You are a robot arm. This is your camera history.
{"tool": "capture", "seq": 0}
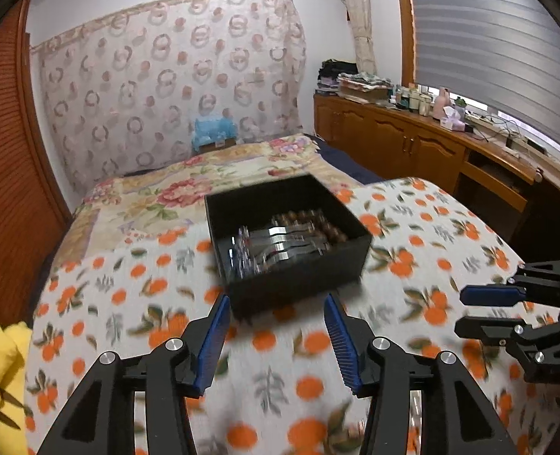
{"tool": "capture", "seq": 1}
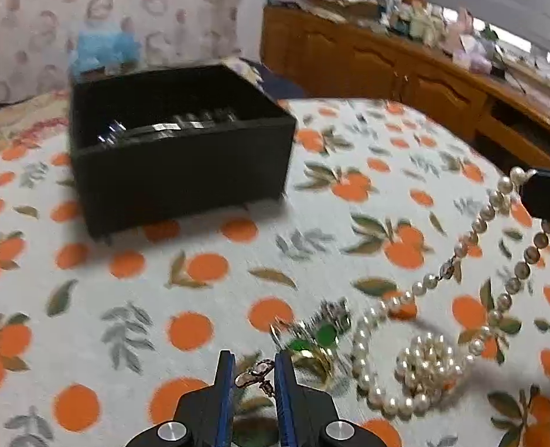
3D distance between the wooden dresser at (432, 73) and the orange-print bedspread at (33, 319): 149.6cm.
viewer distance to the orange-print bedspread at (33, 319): 14.3cm.
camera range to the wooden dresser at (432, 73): 126.0cm.
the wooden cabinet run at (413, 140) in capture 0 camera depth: 122.6cm.
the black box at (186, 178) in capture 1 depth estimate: 19.6cm.
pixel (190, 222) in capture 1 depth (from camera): 21.0cm.
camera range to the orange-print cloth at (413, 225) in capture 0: 28.8cm.
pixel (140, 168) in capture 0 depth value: 173.8cm.
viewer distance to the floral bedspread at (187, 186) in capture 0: 104.1cm.
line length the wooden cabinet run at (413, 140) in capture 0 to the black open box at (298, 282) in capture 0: 144.5cm.
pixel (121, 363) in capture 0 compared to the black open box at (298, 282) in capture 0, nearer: Pixel (121, 363) in capture 0.
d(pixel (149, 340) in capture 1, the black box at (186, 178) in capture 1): 9.1cm.
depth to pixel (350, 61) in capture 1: 160.3cm.
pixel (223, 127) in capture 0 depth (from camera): 182.3cm.
